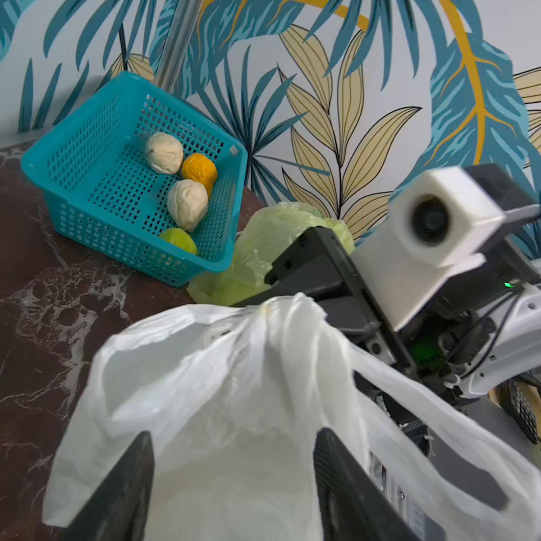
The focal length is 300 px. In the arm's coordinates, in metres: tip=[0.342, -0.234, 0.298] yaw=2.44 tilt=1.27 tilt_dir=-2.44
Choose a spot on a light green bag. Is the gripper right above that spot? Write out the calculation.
Light green bag: at (276, 226)
Going straight down, the gripper lands at: (84, 527)
Offset right in the picture ≈ 0.130 m
Offset up in the picture ≈ 0.301 m
Picture right, in the arm's axes = (cos(yaw), sin(yaw)) = (cos(2.44), sin(2.44)) = (-0.764, 0.645)
Picture up, in the arm's axes = (-sin(yaw), cos(yaw)) = (-0.645, -0.764)
Move = offset right × picture right + offset up × picture up = 0.130 × (-0.764, 0.645) + 0.301 × (-0.645, -0.764) = (-0.293, -0.146) m
Target = tip + move = (0.342, -0.234) + (-0.293, -0.146) = (0.049, -0.380) m
Length of the move = √((-0.293)² + (-0.146)²) = 0.327 m
Lined up (within 0.02 m)? 0.327 ≥ 0.02, so no
